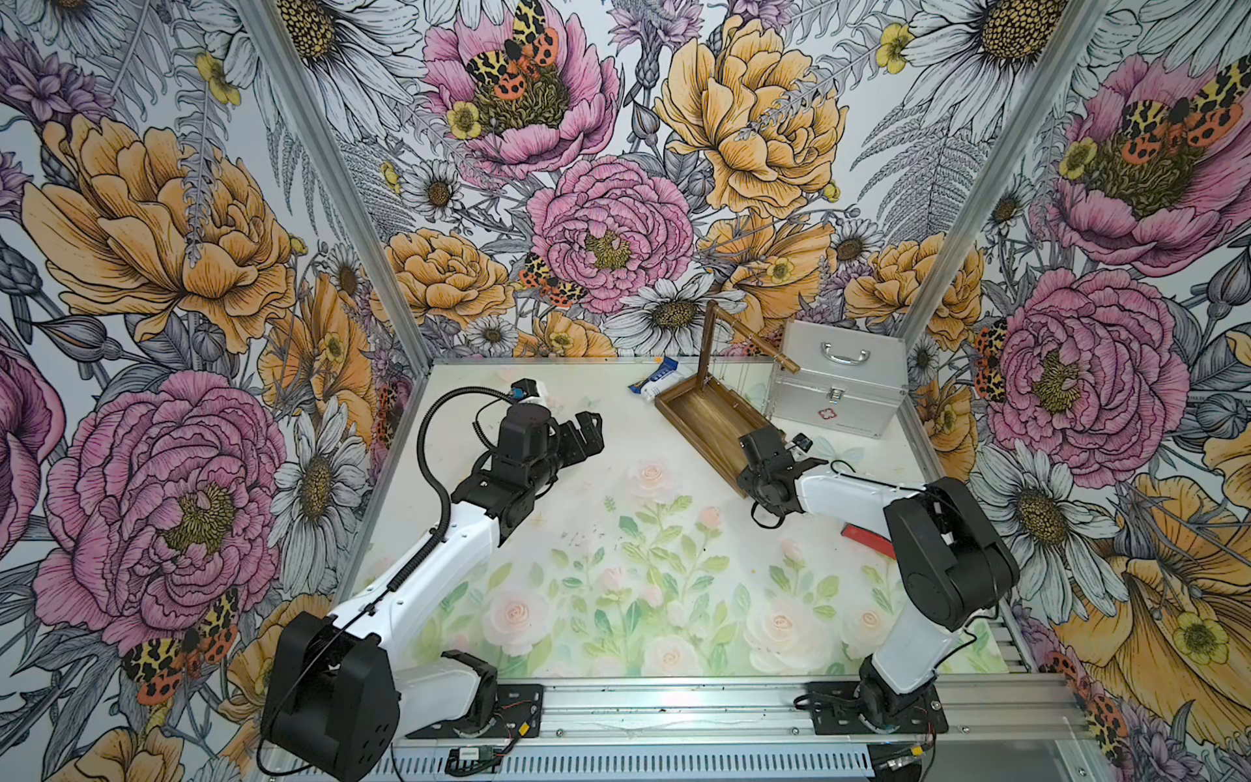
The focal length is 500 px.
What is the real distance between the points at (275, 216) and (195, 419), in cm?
34.1
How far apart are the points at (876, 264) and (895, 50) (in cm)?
40.4
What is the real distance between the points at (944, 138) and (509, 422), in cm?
90.0
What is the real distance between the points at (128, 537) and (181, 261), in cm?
32.9
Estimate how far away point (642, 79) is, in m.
0.813
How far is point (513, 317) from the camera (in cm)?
118.2
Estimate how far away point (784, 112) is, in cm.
84.7
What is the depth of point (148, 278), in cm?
57.0
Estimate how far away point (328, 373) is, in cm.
90.4
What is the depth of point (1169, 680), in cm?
63.2
